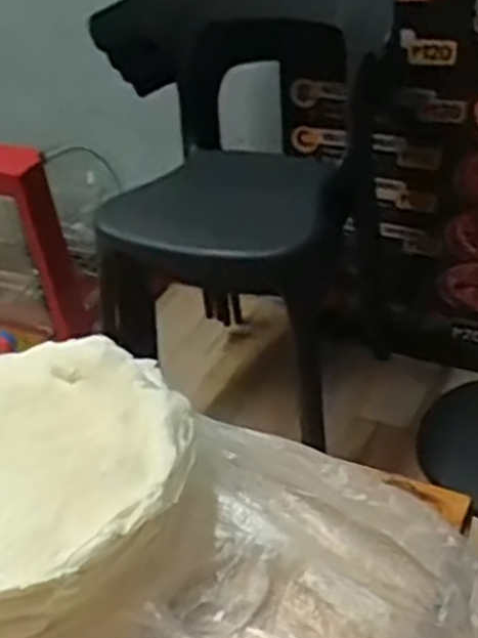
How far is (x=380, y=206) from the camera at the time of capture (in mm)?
1593

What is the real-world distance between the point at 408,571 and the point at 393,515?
0.04 metres

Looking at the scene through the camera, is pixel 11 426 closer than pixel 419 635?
No

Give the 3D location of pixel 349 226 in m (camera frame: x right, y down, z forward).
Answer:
(0.229, -0.187, 1.621)

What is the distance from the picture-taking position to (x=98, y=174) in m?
1.77

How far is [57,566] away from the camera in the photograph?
42.5 cm

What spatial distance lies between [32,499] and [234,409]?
4.665 ft

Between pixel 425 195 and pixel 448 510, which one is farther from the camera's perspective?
pixel 425 195

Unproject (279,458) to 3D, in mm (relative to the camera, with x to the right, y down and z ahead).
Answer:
(28, 95, 511)

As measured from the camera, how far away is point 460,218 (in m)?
1.53

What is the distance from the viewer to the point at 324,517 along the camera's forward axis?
50.6cm

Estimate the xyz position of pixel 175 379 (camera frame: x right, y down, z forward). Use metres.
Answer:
(-0.157, 0.151, 1.870)

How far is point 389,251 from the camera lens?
164.3cm

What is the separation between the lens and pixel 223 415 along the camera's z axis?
1864 mm

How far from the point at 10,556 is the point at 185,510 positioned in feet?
0.38

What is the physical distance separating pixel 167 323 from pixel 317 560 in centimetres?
137.9

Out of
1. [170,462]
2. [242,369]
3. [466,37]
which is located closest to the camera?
[170,462]

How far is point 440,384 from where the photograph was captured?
167.5 centimetres

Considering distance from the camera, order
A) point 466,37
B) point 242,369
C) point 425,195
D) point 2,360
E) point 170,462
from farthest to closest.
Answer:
point 242,369 → point 425,195 → point 466,37 → point 2,360 → point 170,462

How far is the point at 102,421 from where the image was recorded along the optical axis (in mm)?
516

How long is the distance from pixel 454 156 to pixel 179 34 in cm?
54.0

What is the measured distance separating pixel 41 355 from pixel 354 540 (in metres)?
0.26

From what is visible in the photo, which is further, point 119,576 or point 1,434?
point 1,434
